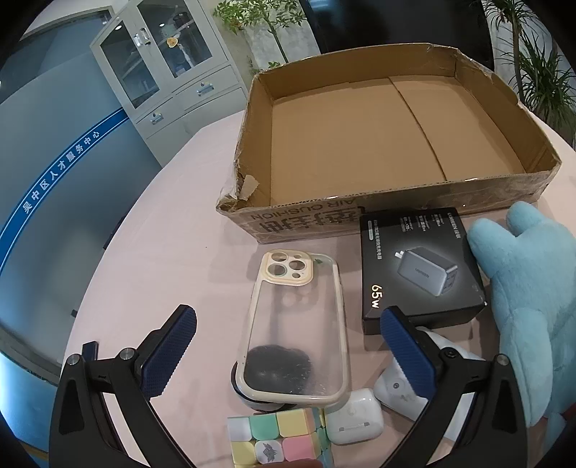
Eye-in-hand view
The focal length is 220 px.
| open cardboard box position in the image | (306, 220) |
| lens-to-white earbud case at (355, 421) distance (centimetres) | 11.3 |
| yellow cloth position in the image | not visible |
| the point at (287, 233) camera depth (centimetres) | 24.8 |
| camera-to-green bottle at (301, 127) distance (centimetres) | green bottle not visible |
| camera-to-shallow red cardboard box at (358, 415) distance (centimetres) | not in view |
